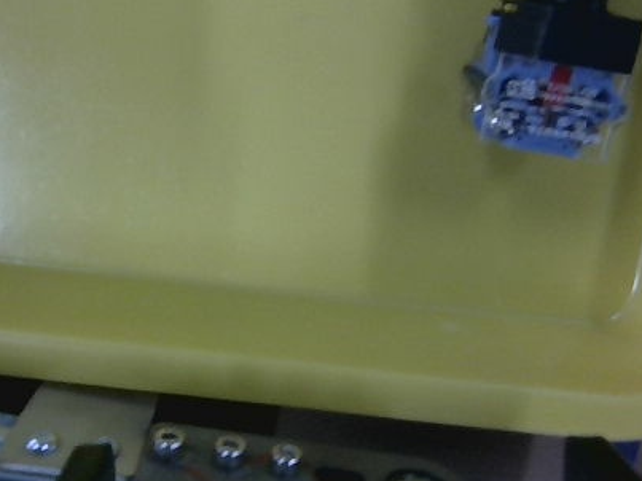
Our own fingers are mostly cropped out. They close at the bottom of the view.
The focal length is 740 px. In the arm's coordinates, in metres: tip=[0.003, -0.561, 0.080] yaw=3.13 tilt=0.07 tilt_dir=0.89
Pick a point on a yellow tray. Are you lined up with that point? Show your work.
Yellow tray: at (134, 131)
Spot straight below the gripper: (330, 381)
Offset right in the image ≈ -0.059 m
Offset up in the image ≈ 0.065 m
Image right, in the arm's axes = (cos(yaw), sin(yaw)) = (cos(3.13), sin(3.13)) = (-1.000, 0.012)
Image up, in the arm's axes = (-sin(yaw), cos(yaw)) = (-0.012, -1.000)
Move = offset right * image right + offset up * image up = -0.059 * (-1.000, 0.012) + 0.065 * (-0.012, -1.000) = (0.058, -0.066) m
Goal = tip + move = (0.003, -0.561) + (0.058, -0.066) = (0.061, -0.627) m
Length of the move = sqrt(0.058^2 + (-0.066)^2) = 0.088 m
Lined up (within 0.02 m)? 0.088 >= 0.02, so no
